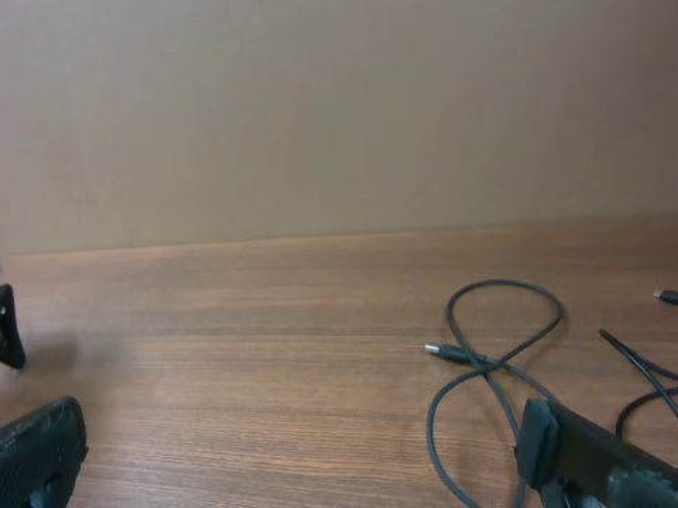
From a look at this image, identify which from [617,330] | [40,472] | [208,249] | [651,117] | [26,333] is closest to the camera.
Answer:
[40,472]

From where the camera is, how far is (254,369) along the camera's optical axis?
40.0 cm

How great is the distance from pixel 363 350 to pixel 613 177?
392 mm

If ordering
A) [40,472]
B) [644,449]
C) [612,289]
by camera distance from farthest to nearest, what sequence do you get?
1. [612,289]
2. [644,449]
3. [40,472]

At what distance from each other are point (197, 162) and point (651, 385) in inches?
21.74

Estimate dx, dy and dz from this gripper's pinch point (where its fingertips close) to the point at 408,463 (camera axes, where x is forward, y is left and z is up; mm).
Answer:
(205, -51, -101)

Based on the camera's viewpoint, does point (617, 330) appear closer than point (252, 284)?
Yes

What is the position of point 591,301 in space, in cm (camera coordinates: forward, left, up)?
(43.7, -23.2, -4.4)

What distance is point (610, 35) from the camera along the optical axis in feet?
1.649

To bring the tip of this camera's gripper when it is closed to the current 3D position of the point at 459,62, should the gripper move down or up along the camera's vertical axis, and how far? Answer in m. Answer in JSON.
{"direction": "up", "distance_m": 0.253}

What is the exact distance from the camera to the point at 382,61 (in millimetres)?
536

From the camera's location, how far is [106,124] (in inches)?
24.05

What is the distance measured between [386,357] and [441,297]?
108mm

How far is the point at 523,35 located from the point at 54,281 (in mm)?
672

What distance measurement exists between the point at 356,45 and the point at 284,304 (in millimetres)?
308

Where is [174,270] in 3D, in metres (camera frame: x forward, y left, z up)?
(0.604, 0.222, -0.022)

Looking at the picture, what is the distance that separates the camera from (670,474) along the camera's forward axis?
0.219 feet

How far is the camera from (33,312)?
0.543m

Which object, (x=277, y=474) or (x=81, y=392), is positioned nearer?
(x=277, y=474)

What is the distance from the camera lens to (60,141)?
0.630 metres

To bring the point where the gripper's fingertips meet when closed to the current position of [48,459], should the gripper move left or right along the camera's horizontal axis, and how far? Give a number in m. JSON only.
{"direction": "left", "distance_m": 0.045}

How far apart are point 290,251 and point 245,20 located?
28.8 cm

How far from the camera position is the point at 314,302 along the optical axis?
0.489m

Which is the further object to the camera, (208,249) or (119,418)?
(208,249)

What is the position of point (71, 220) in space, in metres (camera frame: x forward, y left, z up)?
(0.692, 0.422, 0.052)

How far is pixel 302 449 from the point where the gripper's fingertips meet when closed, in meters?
0.246

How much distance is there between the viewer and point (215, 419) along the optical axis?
351mm
